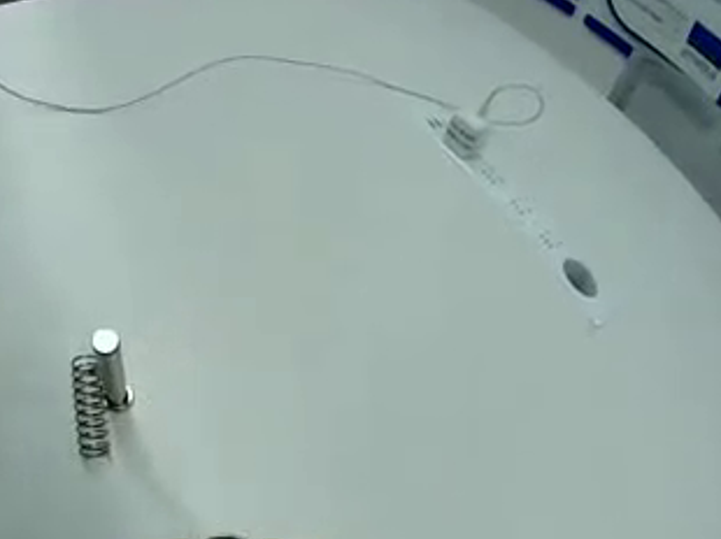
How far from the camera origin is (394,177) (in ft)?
1.36

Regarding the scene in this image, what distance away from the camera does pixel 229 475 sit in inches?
8.56

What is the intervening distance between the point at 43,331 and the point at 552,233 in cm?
42.5

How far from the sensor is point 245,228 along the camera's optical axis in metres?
0.32

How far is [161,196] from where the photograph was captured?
32.1cm

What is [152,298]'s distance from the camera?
0.871 ft

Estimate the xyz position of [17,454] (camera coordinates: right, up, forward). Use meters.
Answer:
(-0.162, -0.090, 0.182)

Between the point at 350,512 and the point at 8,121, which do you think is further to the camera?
the point at 8,121

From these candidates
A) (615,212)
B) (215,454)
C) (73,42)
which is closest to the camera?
(215,454)

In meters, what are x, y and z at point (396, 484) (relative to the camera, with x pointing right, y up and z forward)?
(0.024, -0.112, 0.244)

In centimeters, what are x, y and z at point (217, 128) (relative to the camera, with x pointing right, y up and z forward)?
(-11.5, 12.0, 38.9)

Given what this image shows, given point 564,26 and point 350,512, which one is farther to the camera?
point 564,26

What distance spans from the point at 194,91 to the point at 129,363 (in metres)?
0.29

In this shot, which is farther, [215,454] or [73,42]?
[73,42]

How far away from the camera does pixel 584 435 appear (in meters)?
0.31

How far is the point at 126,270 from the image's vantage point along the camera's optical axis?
0.893ft

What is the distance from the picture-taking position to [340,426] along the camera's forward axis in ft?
0.83

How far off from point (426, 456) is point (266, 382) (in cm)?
9.9

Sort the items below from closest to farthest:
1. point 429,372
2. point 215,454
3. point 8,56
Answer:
point 215,454 < point 429,372 < point 8,56

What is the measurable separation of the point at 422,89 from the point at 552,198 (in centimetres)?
19.5

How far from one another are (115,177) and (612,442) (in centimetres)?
41.2

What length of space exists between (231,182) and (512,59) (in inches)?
25.19

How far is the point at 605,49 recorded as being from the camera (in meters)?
1.78
